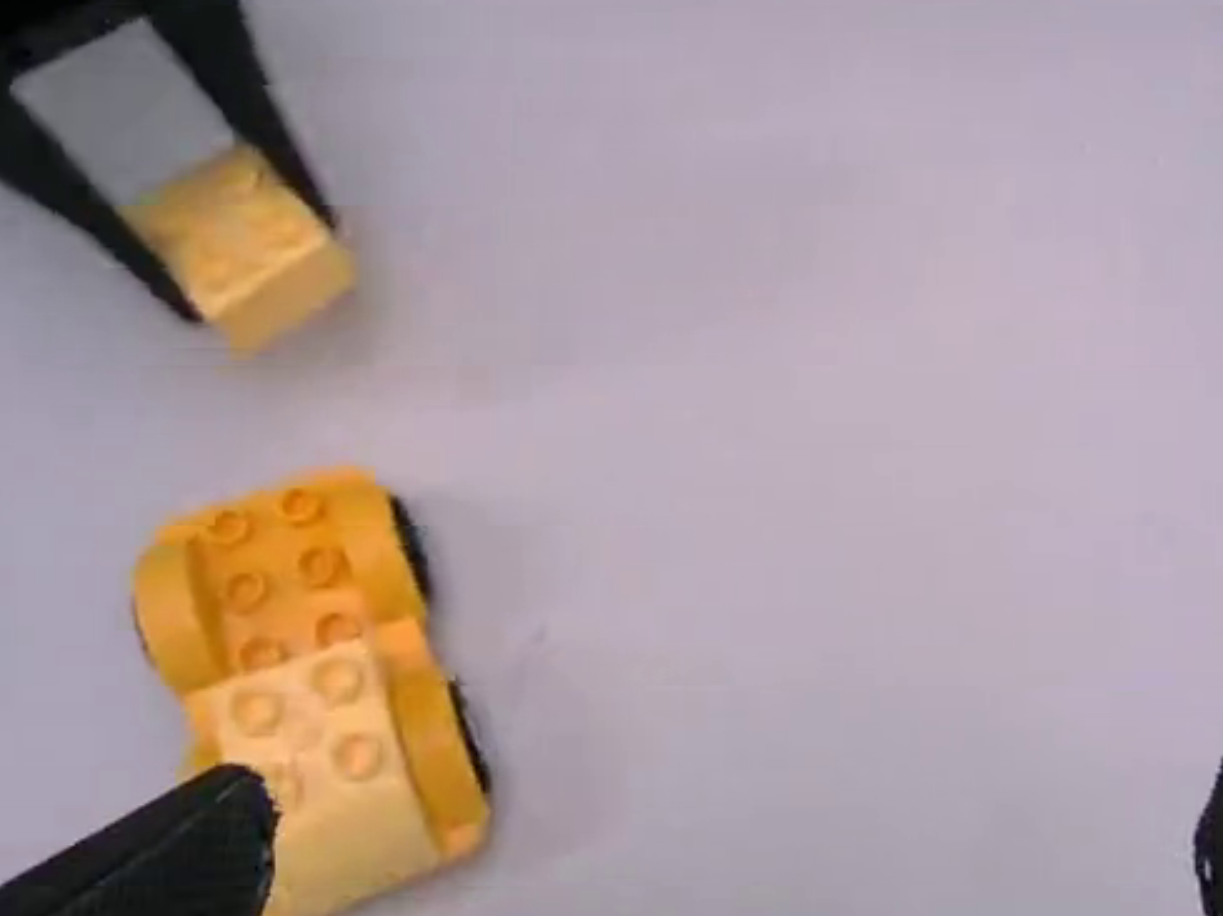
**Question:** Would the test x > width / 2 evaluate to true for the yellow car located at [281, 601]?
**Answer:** no

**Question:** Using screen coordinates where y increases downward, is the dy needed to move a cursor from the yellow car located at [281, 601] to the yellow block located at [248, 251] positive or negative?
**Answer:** negative

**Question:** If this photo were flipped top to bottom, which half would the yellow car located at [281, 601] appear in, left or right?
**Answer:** left

